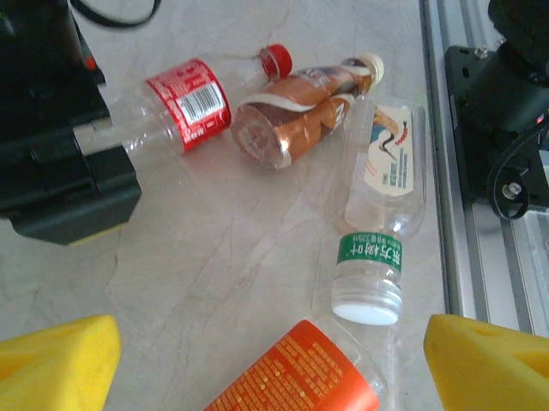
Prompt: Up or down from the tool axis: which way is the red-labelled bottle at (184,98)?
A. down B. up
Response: B

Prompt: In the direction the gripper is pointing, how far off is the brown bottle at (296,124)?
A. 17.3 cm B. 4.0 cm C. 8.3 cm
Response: A

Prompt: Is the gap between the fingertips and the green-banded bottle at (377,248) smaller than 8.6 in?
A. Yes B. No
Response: A

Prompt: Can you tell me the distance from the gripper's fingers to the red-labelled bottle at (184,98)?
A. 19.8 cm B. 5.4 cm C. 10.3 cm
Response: A

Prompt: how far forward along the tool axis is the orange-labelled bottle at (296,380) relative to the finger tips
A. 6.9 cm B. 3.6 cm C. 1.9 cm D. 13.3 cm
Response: B

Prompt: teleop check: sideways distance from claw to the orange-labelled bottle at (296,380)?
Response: 1.2 cm to the right

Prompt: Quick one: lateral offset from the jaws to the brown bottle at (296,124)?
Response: 1.9 cm to the right

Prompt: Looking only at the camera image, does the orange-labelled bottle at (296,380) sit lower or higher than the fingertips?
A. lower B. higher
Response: A

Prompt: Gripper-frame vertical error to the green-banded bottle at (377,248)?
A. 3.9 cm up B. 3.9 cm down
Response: B

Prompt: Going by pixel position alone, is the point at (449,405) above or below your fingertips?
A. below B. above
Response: A

